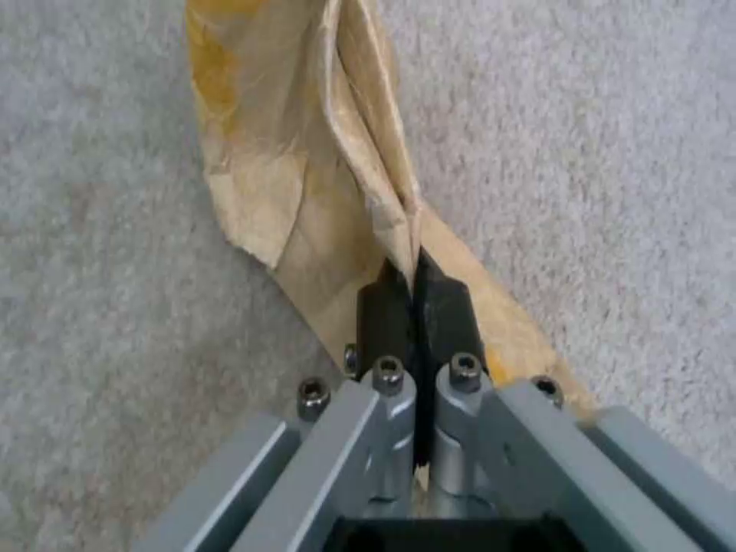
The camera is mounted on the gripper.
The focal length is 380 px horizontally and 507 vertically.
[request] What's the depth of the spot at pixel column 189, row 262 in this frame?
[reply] 4.4 inches
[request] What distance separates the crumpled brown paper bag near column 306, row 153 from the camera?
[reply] 5.0 inches
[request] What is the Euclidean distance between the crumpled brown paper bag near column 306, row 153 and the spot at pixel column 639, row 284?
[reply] 5.9 inches
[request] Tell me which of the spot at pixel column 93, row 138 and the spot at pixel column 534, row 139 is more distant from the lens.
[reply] The spot at pixel column 534, row 139
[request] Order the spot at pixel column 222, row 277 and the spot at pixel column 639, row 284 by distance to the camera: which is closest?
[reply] The spot at pixel column 222, row 277
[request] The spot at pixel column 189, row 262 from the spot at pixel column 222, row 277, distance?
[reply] 0.4 inches
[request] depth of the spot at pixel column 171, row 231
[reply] 4.3 inches
